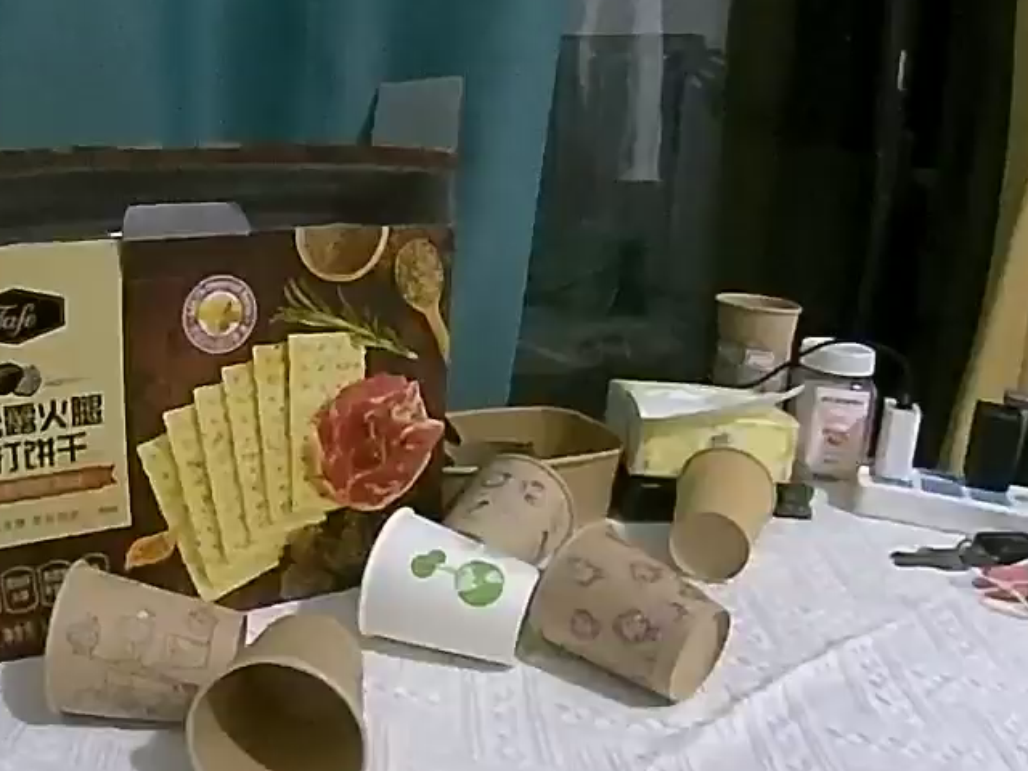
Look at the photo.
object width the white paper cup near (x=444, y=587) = 8.4 cm
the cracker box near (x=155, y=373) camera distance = 47.3 cm
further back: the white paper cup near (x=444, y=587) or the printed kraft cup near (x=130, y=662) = The white paper cup
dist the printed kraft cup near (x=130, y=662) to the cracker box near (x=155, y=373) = 15.1 cm
